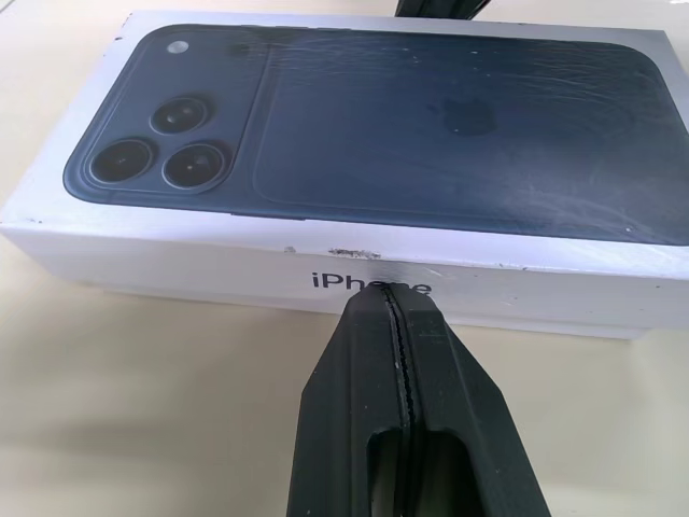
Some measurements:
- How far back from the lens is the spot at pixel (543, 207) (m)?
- It's roughly 0.096 meters from the lens.
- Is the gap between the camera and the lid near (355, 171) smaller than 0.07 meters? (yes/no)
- no
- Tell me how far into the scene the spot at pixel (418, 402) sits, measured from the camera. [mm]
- I'd say 61 millimeters.
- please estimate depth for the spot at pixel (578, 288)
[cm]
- Maybe 9.3 centimeters.
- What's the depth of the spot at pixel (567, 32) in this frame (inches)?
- Roughly 5.0 inches from the viewpoint.
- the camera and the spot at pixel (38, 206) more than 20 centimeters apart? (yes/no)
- no
